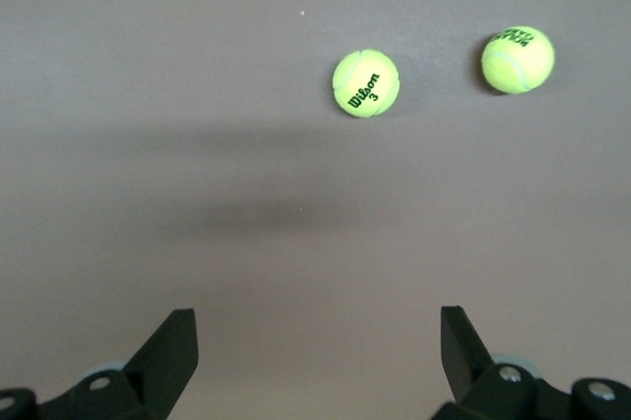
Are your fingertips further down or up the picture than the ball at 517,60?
down

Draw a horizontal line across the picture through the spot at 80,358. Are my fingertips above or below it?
above

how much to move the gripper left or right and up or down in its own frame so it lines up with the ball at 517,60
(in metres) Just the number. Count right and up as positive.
0.177, 0.131

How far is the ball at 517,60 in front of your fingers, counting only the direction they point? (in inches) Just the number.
9.7

